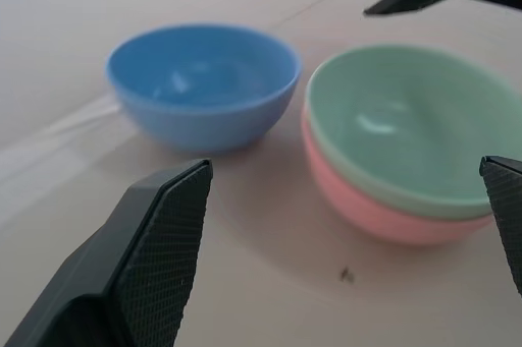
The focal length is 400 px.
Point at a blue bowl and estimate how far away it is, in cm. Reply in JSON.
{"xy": [205, 88], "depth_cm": 35.3}
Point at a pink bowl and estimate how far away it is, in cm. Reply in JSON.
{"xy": [375, 218], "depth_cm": 22.0}
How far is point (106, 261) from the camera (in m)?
0.060
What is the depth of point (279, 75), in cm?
32.4
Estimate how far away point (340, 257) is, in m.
0.237
